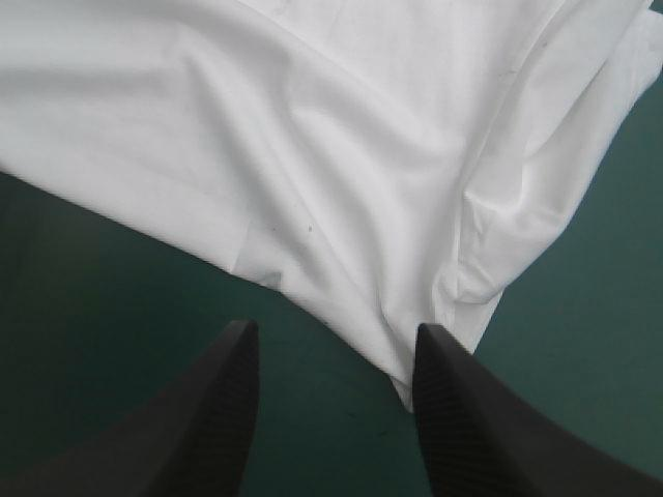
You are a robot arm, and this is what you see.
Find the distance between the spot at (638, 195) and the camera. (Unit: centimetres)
28.2 cm.
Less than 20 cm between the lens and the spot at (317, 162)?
No.
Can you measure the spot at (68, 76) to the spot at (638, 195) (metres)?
0.341 m.
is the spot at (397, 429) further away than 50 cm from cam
No.
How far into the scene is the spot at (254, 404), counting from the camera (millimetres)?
117 mm.
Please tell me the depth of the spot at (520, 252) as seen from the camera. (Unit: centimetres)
26.1 cm.
